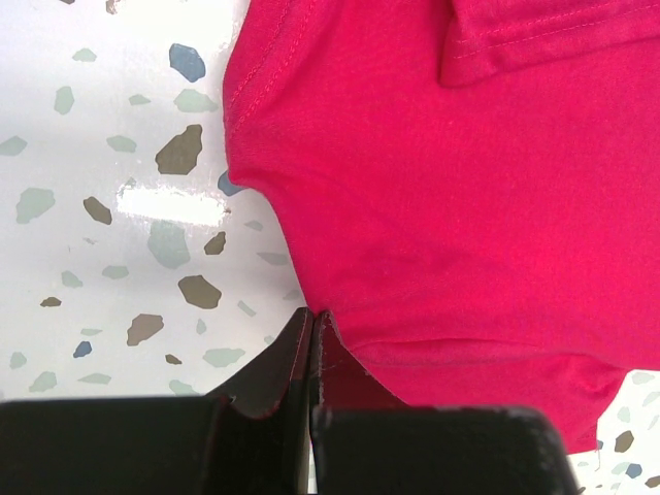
<question>How much distance separates the camera from the spot at pixel 273,96? I need it in cm. No need to be exact.</question>
<answer>16 cm.</answer>
<question>What's the distance from my viewpoint to the spot at pixel 64,85? I need it in cm. No need to be exact.</question>
<answer>16 cm.</answer>
<question>Is the spot at pixel 324,125 more remote from the camera than the spot at pixel 111,372? (yes/no)</question>
<answer>No.</answer>
<question>How far apart are the spot at pixel 386,286 and the spot at pixel 219,137 in real space, point to point? I need it in cm. No need to be exact.</question>
<answer>10 cm.</answer>
<question>How far is the spot at pixel 273,96 located from the spot at pixel 111,372? I need it in cm. No need to be exact.</question>
<answer>16 cm.</answer>
<question>Taking the spot at pixel 114,94 as the closer one, how much farther is the spot at pixel 386,286? I need it in cm. No need to be exact.</question>
<answer>3 cm.</answer>
